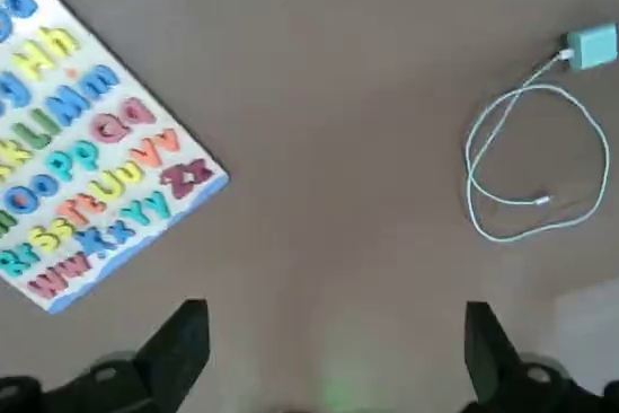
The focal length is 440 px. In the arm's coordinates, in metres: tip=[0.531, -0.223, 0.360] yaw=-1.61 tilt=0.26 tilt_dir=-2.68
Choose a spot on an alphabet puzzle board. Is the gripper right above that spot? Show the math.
Alphabet puzzle board: pixel (102, 170)
Where the gripper would land: (319, 100)
Gap right in the image ≈ -0.248 m
Gap up in the image ≈ -0.072 m
Image right, in the arm's axes = (cos(yaw), sin(yaw)) = (cos(-1.61), sin(-1.61)) = (-0.039, -0.999)
Image up, in the arm's axes = (-sin(yaw), cos(yaw)) = (0.999, -0.039)
Move = gap right × image right + gap up × image up = -0.248 × (-0.039, -0.999) + (-0.072) × (0.999, -0.039) = (-0.062, 0.251) m
Goal = tip + move = (0.531, -0.223) + (-0.062, 0.251) = (0.469, 0.028) m
Distance to move = √((-0.062)² + 0.251²) = 0.259 m
Lined up (within 0.02 m)? 0.259 ≥ 0.02, so no
